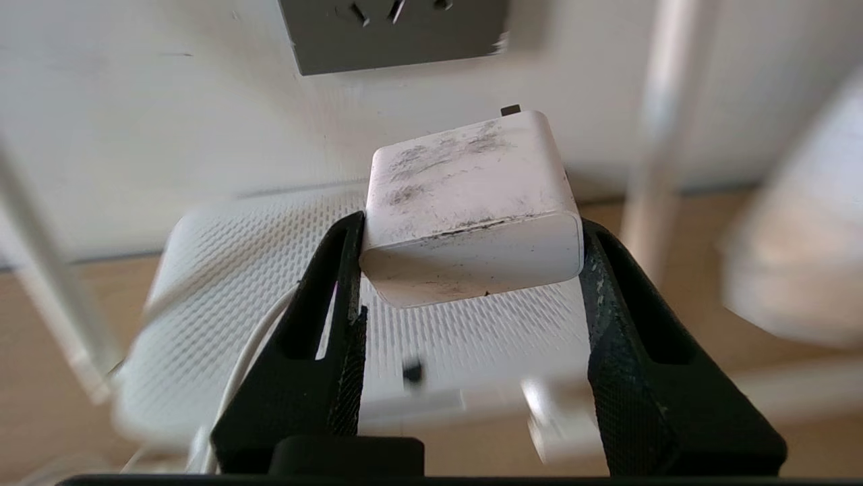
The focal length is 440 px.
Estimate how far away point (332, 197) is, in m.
0.244
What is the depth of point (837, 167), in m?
0.189
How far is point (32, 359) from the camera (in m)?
0.282
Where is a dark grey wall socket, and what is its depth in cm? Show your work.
Pixel: (361, 34)
Edges: (290, 37), (504, 37)
Span in the image = 504 − 290 = 214 px
Actual span ≈ 9.0 cm
Depth = focal length × actual span / span in the image = 440 × 9.0 / 214 = 18.5 cm
